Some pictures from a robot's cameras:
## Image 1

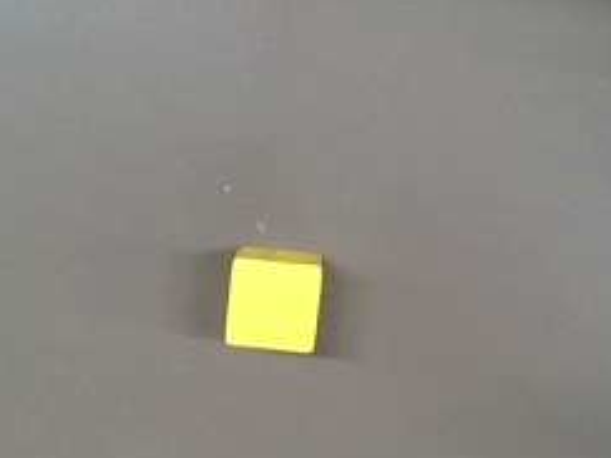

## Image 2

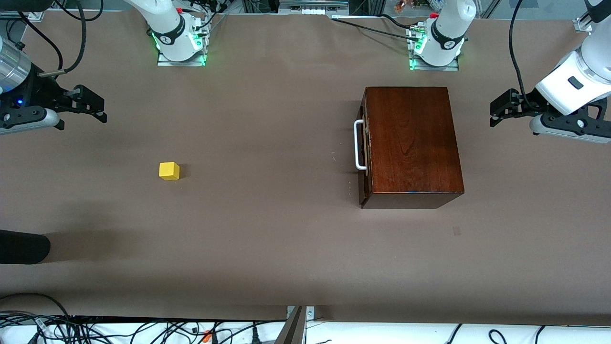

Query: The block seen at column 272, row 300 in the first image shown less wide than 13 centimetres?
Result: yep
